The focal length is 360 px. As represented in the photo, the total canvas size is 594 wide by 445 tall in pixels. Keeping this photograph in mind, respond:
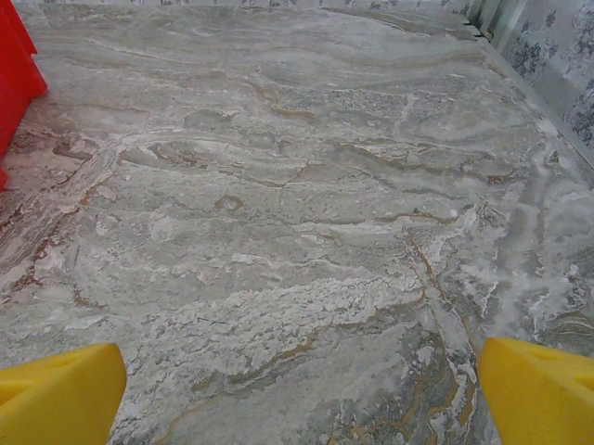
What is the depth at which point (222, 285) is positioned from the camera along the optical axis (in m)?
0.166

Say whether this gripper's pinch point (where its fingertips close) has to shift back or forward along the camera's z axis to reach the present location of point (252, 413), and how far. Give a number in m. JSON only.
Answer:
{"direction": "forward", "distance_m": 0.040}

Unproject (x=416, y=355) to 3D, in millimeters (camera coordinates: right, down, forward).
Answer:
(49, 55, 150)

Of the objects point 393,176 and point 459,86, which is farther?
point 459,86

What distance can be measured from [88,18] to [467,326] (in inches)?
15.30

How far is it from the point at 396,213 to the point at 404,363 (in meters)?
0.082

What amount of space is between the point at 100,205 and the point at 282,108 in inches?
5.26

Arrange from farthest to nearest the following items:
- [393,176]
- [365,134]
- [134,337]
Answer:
[365,134] > [393,176] > [134,337]

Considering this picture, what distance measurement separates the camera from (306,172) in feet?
0.706

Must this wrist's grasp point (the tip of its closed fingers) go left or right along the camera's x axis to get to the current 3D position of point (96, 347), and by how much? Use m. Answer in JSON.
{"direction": "left", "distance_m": 0.050}

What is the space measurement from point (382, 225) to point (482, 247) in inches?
2.06

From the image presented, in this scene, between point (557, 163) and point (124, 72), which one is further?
point (124, 72)

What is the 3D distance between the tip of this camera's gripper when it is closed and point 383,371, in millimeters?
67

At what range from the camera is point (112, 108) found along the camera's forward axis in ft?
0.799

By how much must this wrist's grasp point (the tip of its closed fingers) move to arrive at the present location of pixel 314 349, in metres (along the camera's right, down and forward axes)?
(0.006, 0.017, 0.056)

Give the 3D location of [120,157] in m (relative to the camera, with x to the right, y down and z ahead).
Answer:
(-0.106, -0.039, 0.214)

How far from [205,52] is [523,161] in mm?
254

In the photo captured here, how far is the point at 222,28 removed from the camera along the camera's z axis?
1.074 feet

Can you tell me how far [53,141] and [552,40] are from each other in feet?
1.468

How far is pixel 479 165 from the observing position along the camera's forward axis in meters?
0.229

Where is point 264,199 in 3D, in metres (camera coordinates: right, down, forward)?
(-0.019, -0.013, 0.200)

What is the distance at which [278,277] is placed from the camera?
17.0cm

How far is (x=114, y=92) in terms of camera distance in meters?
0.255

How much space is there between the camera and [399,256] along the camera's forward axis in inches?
7.13

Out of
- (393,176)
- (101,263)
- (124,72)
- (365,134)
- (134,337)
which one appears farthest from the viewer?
(124,72)

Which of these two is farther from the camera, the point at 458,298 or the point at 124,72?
the point at 124,72

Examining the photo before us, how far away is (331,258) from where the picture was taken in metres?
0.178
